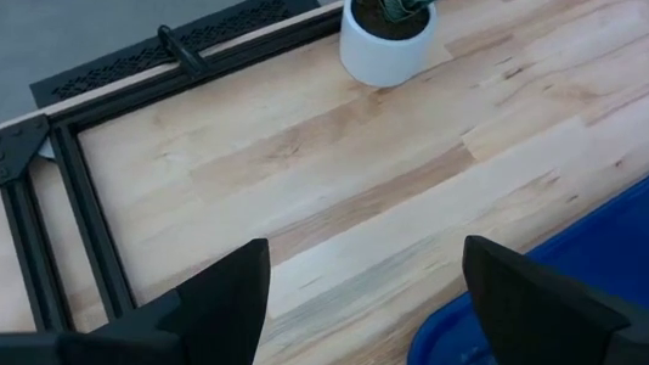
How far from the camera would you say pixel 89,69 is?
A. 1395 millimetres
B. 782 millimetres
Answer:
B
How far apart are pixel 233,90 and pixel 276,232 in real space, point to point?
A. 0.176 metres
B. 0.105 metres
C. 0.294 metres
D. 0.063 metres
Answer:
A
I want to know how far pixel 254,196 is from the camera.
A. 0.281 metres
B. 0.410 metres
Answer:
B
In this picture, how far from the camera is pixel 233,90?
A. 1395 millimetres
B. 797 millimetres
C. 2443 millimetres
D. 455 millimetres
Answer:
D
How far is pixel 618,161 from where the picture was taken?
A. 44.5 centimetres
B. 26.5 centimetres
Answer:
A
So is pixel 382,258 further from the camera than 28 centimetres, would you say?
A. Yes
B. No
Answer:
A
